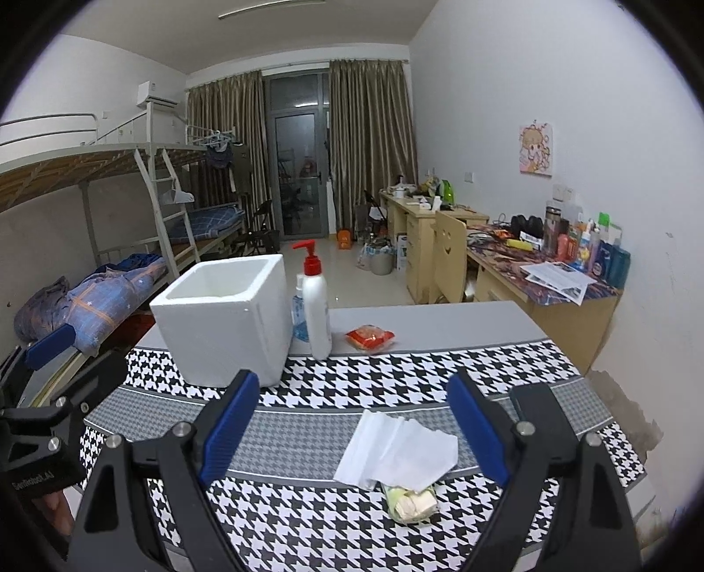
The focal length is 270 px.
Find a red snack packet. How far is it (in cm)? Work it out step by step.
Location: (368, 338)
Edges: (350, 331), (388, 345)
Size in the image = √((388 − 350)² + (345 − 331)²) = 40 px
Actual size ≈ 7.5 cm
Depth = focal length × actual size / size in the image = 270 × 7.5 / 40 = 50.6 cm
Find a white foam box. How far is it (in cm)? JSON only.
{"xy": [223, 318], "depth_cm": 32.0}
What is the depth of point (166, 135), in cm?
252.1
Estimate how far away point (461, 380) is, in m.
0.104
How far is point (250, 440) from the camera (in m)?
0.305
